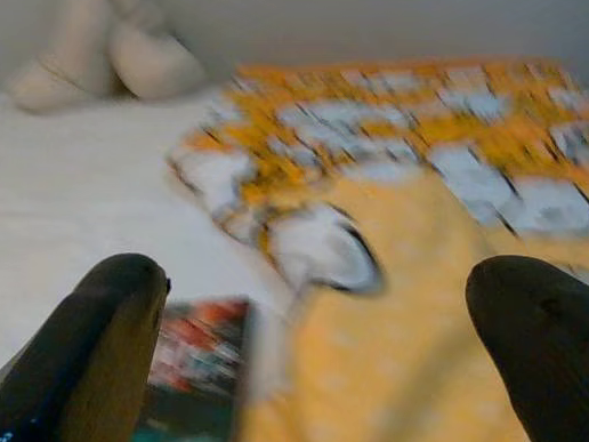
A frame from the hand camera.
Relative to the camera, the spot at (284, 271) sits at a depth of 401 millimeters.
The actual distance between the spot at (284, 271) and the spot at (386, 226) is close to 108 millimeters.
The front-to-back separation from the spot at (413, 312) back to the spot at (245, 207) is 254 millimeters.
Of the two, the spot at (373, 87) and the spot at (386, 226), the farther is the spot at (373, 87).
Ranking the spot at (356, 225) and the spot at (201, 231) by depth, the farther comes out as the spot at (201, 231).
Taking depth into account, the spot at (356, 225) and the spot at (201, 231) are 236 millimeters apart.
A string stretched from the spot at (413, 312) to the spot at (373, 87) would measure 813 millimeters.
